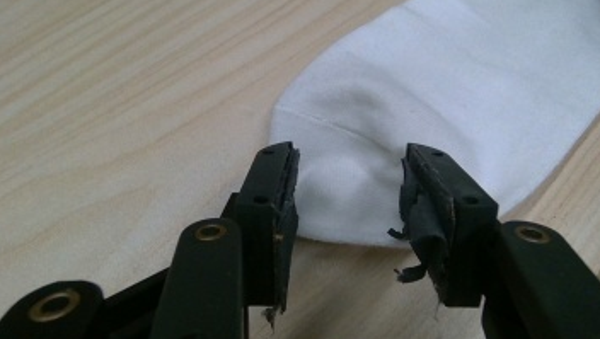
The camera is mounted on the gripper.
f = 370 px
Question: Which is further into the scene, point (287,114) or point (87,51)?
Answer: point (87,51)

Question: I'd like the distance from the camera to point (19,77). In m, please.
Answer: 0.135

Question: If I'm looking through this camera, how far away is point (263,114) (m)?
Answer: 0.124

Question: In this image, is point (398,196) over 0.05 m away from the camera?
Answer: Yep.

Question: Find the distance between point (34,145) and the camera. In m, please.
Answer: 0.123

